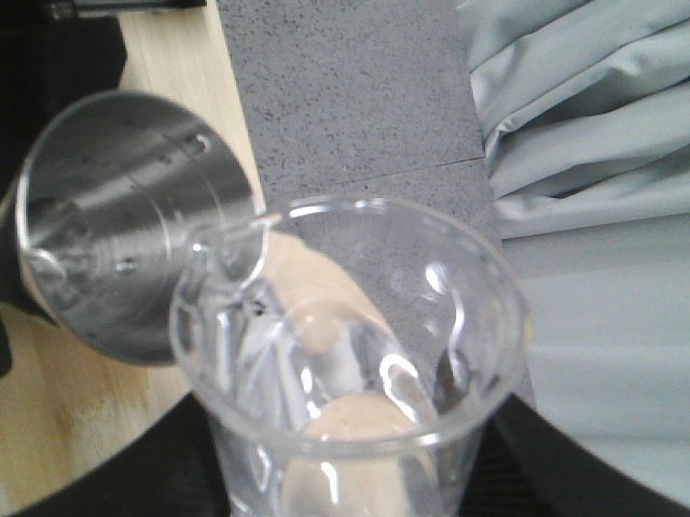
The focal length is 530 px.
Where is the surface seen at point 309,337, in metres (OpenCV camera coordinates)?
(-0.008, 0.018, 0.104)

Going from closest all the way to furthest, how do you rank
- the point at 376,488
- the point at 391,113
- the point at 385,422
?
the point at 376,488 < the point at 385,422 < the point at 391,113

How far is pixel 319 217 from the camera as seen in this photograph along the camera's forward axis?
0.182 metres

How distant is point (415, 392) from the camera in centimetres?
10.6

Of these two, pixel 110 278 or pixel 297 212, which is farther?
pixel 297 212

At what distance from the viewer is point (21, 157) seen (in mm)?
120

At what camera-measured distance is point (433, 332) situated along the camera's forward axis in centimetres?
15.1

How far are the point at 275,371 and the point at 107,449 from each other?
122mm

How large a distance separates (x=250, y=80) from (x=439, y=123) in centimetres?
21.4

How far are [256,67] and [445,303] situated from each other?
0.198m

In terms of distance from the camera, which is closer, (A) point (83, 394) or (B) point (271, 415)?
(B) point (271, 415)

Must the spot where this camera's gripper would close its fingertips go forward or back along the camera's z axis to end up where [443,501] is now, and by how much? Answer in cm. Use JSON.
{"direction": "back", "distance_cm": 2.3}

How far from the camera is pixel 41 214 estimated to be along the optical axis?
83 millimetres

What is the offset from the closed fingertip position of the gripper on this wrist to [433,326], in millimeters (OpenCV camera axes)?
(24, -9, 36)

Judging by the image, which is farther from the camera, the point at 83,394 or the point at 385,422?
the point at 83,394

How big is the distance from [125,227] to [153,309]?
1.6 centimetres

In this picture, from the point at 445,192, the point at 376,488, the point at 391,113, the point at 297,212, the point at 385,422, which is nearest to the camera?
the point at 376,488

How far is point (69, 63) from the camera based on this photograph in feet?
0.352

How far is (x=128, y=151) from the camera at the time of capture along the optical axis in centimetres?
9.5

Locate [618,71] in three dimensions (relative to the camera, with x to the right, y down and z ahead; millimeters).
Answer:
(213, -139, 421)

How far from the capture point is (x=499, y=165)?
525mm

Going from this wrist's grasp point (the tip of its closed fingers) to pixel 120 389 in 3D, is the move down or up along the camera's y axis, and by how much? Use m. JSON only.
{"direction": "down", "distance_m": 0.020}

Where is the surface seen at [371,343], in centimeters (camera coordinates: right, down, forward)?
(0.4, 1.9, 10.3)

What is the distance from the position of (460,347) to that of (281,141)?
0.196 m

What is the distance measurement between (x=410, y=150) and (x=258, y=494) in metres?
0.351

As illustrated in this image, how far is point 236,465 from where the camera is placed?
9.7 centimetres

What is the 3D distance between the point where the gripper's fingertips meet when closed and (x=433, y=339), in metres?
0.038
